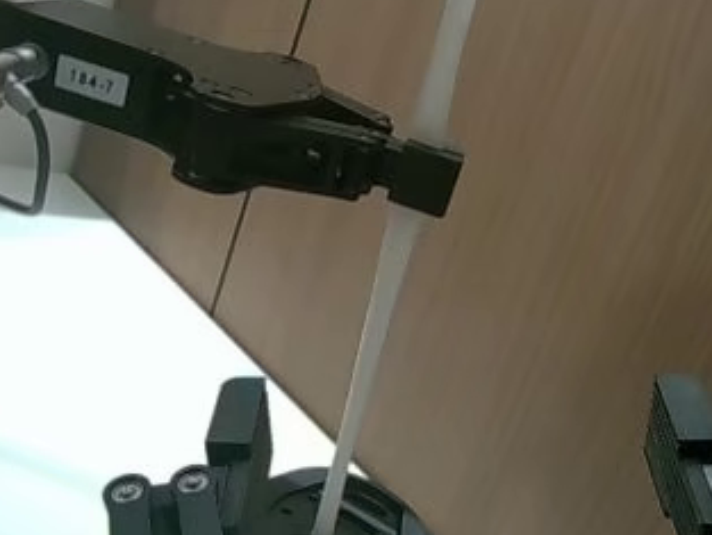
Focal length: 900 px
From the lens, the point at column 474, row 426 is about 54 cm away.
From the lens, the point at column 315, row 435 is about 64 cm away.
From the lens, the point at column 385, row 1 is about 66 cm away.
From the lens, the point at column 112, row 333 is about 71 cm away.
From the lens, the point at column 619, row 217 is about 47 cm away.
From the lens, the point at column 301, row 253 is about 70 cm away.
